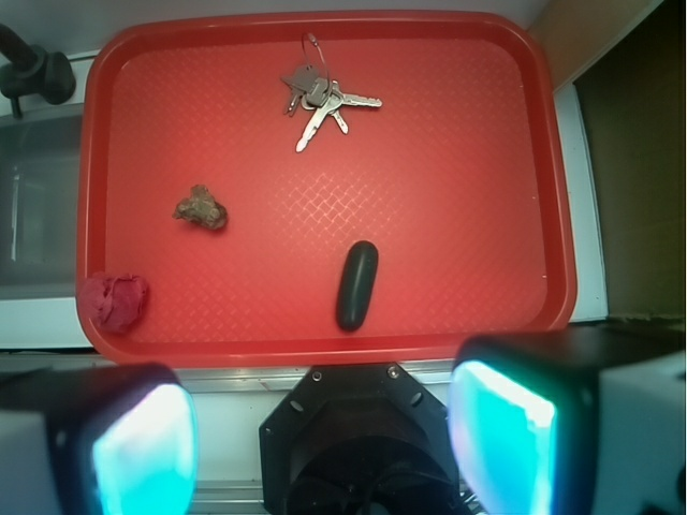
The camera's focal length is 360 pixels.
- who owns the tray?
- i can't tell who owns the tray from a photo.
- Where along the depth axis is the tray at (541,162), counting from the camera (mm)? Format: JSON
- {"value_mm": 295}
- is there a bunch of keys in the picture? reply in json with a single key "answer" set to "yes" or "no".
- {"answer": "yes"}
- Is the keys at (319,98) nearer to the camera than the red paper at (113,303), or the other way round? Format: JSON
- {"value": "red paper"}
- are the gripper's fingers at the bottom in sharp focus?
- no, they look blurry, with bright cyan glowing areas.
